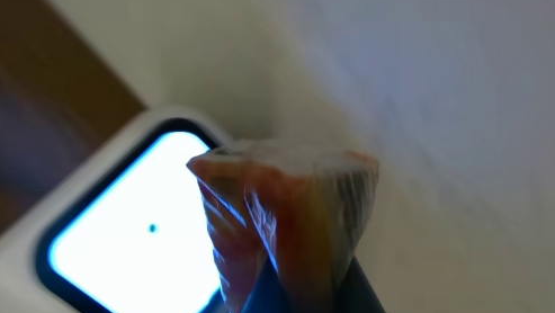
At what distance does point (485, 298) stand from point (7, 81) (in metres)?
0.320

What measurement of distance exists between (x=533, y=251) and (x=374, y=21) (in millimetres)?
156

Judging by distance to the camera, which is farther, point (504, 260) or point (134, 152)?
point (504, 260)

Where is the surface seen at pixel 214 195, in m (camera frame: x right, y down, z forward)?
(-0.018, 0.011, 0.105)

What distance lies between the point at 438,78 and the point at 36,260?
181 mm

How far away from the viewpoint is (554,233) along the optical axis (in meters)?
0.184

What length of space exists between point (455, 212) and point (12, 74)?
0.266 m

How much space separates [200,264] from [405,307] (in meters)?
0.185

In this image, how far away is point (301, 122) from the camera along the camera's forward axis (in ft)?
0.718

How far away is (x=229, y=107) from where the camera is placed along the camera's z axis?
0.783 ft

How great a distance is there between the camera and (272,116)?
22.6 cm

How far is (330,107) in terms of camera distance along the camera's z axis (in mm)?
204

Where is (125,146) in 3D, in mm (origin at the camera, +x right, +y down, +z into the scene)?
(-62, -4, 154)

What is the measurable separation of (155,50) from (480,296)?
0.873 ft

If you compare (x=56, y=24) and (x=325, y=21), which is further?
(x=56, y=24)

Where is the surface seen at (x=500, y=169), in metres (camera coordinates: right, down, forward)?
(0.114, 0.007, 0.178)

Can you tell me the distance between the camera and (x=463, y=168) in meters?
0.187

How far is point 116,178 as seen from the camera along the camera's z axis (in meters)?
0.152

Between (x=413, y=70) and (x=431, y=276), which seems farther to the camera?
(x=431, y=276)

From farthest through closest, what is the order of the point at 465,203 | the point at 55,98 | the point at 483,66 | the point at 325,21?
the point at 55,98 → the point at 465,203 → the point at 325,21 → the point at 483,66

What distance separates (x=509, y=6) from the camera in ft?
0.453

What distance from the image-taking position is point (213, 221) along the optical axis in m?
0.109

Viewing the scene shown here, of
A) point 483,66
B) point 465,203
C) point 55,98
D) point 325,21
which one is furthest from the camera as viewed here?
point 55,98
